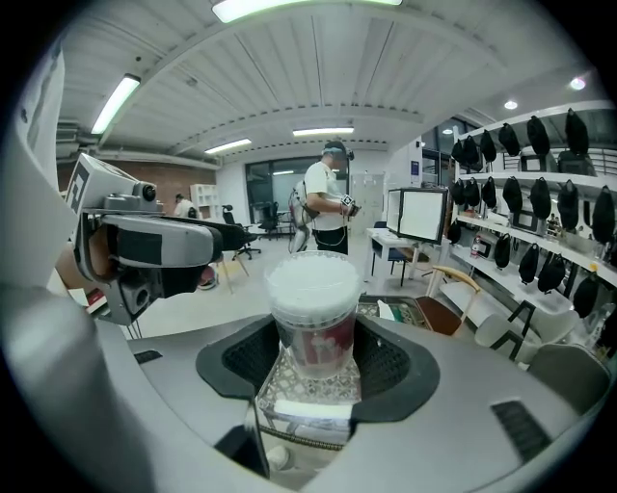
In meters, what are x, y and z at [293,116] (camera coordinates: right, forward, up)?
(-0.369, 2.066, 2.291)

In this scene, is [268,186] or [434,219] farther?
[268,186]

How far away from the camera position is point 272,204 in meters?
4.346

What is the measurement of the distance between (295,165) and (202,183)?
10.046ft

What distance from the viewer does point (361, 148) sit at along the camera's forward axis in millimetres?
3707

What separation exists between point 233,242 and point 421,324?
70.5 centimetres

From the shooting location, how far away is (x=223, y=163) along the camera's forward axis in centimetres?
417.8

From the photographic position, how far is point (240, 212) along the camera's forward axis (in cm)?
468.9

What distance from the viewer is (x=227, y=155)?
3.984 m

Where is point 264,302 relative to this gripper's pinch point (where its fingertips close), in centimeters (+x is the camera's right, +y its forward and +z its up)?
(-59.0, 152.6, -64.0)

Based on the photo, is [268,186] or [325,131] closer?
[325,131]

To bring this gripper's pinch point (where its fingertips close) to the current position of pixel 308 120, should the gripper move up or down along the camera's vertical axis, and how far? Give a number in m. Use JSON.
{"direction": "up", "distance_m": 2.626}

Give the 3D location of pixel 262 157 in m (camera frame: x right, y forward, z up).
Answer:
(-1.643, 4.084, 2.798)

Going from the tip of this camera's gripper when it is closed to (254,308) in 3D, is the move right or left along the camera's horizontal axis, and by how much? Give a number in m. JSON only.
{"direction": "left", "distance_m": 0.686}

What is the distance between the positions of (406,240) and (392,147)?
3.807m

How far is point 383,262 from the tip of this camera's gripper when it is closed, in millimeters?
1383

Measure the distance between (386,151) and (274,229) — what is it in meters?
4.147

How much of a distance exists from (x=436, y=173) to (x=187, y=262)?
6.030m

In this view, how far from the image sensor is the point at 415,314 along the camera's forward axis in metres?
0.538

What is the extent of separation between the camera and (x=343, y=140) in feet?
11.595

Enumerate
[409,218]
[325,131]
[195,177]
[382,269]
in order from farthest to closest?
[195,177], [325,131], [382,269], [409,218]

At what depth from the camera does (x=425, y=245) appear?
1180 millimetres

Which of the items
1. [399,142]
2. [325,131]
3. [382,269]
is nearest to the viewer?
[382,269]

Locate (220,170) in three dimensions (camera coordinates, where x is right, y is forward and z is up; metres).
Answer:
(-3.293, 4.262, 2.609)

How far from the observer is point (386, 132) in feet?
9.083

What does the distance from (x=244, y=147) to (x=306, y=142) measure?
1838 mm

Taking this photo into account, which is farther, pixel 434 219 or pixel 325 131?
pixel 325 131
